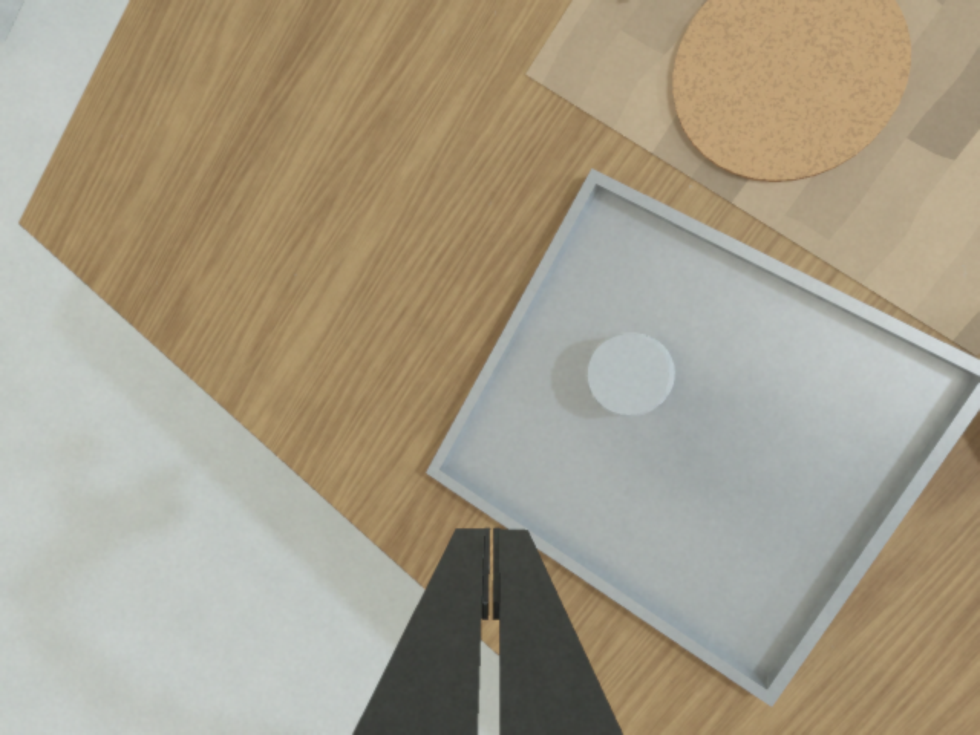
Operator: Which of the tray near x=735, y=440 and the cylinder near x=630, y=374 has the smaller distance to the fingertips?
Robot: the cylinder
Operator: Along the gripper's forward direction, how far do the fingertips have left to the coaster near x=789, y=83?
Robot: Approx. 0.200 meters.
Operator: the spot at x=721, y=328 less than 0.085 meters from the end effector fingertips
(yes/no)
Robot: no
Operator: To point my fingers straight at the coaster near x=789, y=83, up or down in my image?
Robot: Up, in the image.
Operator: To get the spot at x=726, y=723 straight ahead of the gripper, up or down in its camera view?
Robot: Down, in the camera frame.
